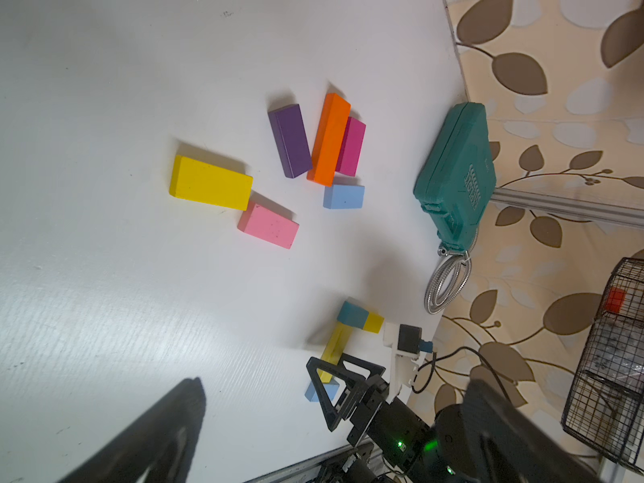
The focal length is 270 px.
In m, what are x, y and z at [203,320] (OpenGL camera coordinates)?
(-0.113, -0.071, -0.266)

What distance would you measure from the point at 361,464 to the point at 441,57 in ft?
2.443

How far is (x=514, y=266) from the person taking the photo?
2.448ft

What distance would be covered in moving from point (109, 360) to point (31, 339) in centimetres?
5.0

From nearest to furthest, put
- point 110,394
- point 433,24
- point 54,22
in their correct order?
point 54,22
point 110,394
point 433,24

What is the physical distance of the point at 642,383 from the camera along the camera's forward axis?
442 mm

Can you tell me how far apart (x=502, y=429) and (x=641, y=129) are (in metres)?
0.667

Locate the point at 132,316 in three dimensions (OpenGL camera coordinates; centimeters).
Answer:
(-15.1, -5.6, -22.4)

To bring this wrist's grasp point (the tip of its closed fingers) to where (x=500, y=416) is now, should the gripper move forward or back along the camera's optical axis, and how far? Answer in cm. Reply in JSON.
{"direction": "back", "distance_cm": 2.3}

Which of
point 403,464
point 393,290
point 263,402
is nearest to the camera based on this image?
point 403,464

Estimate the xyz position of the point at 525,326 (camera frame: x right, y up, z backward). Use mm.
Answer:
(539, -210, -689)

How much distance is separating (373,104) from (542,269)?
685 millimetres

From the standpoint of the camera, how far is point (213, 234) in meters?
0.249

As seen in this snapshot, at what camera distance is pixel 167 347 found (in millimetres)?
250

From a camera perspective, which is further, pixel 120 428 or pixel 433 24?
pixel 433 24

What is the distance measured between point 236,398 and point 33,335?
7.76 inches

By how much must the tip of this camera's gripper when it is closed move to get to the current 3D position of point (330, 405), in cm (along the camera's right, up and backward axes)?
(0.6, -14.0, -24.0)

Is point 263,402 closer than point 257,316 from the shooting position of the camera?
No

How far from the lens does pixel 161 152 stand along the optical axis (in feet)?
0.677

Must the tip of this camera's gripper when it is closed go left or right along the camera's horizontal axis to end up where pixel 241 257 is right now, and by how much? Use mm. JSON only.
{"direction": "left", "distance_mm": 85}

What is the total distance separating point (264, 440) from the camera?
0.374 m

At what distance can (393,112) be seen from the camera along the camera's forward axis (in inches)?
14.72

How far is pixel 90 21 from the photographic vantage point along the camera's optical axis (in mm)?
166

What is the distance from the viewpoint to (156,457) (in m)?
0.074

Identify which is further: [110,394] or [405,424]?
[405,424]

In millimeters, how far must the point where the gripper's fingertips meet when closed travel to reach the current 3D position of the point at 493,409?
49

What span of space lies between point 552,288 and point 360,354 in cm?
56.8
